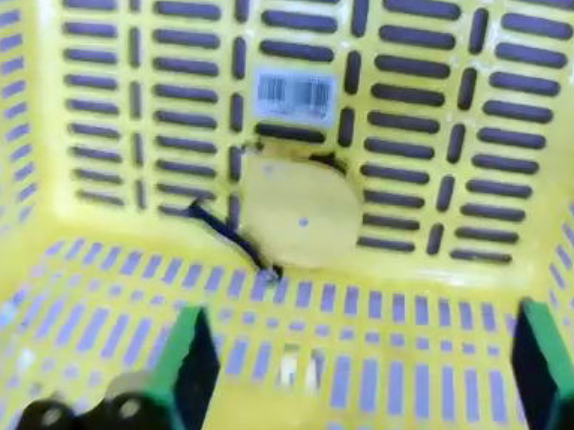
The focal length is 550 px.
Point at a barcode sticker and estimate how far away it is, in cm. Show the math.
Pixel: (291, 96)
Endpoints: (253, 93), (334, 100)
Size in the image = sqrt((334 - 253)^2 + (100 - 93)^2) = 81 px
True size: about 3.8 cm
Distance = focal length * true size / size in the image = 550 * 3.8 / 81 = 25.8 cm
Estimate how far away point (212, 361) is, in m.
0.127
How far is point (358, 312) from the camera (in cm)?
26.4
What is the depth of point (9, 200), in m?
0.245
